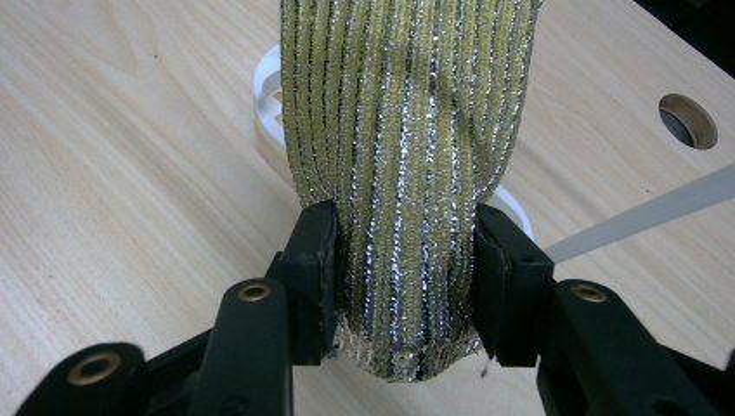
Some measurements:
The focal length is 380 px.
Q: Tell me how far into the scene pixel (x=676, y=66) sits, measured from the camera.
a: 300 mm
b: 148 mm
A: a
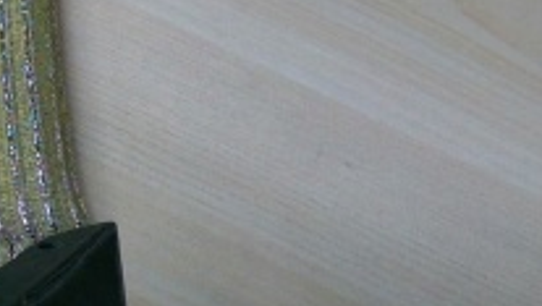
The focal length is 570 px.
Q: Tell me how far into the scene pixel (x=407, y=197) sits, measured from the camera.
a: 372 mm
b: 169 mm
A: b
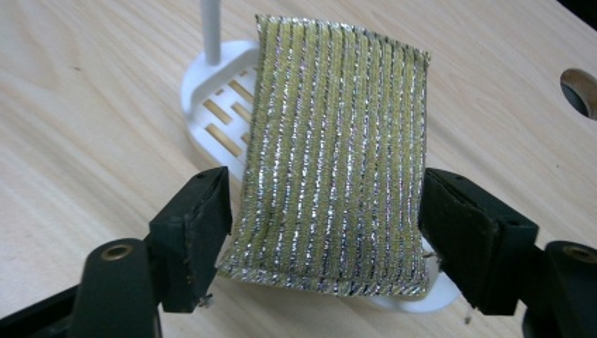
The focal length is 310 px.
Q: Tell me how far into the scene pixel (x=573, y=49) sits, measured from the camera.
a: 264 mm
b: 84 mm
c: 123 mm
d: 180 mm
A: a
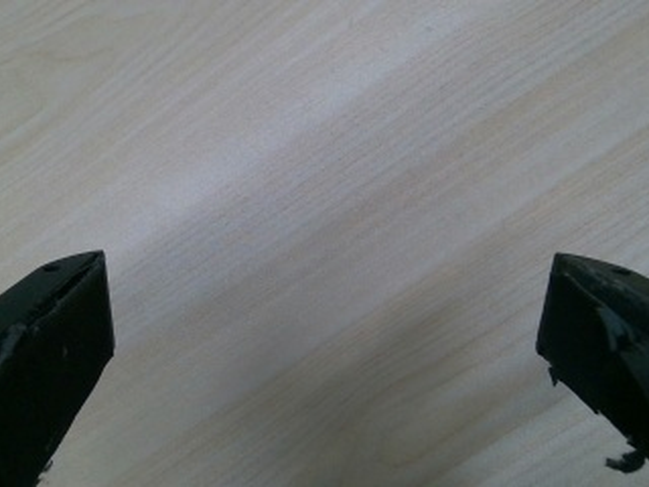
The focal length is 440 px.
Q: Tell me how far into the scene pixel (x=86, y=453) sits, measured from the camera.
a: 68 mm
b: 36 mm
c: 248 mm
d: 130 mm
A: d
